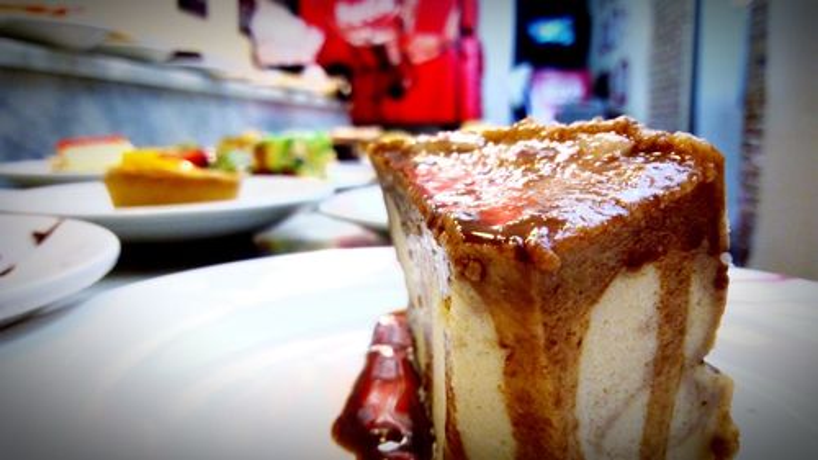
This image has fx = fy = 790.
Is the gap between the camera and the blurred food on plate @ x=167, y=179 smaller than 100 cm? True or false?

True.

the spot at pixel x=328, y=297 further from lens than the spot at pixel x=458, y=356
True or false?

True.

distance from the blurred food on plate @ x=167, y=179 to the spot at pixel x=640, y=210?

34.3 cm.

Can you tell if the spot at pixel x=640, y=210 is more than 10 cm away from the camera? True or false?

True.

What's the range from the camera to the spot at pixel x=498, y=375?

23.8 cm.

What is the direct line distance between the spot at pixel x=328, y=297 and the spot at pixel x=498, y=375?

16.3 cm.

